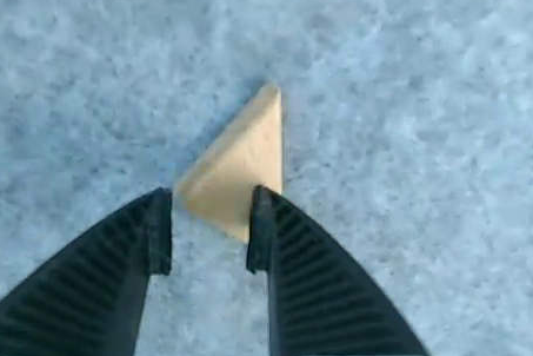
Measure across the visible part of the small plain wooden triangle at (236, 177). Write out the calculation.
True size ≈ 3.1 cm
Edge pixels: (206, 221), (281, 112)
Size in the image = √((281 − 206)² + (221 − 112)²) = 132 px
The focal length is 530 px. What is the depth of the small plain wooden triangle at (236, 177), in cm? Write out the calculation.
Distance = focal length × true size ÷ size in the image = 530 × 3.1 ÷ 132 = 12.4 cm
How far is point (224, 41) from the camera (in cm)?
11.3
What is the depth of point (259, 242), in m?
0.110
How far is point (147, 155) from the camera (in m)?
0.125
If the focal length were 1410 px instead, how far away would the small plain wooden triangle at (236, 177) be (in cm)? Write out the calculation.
Distance = focal length × true size ÷ size in the image = 1410 × 3.1 ÷ 132 = 33.1 cm
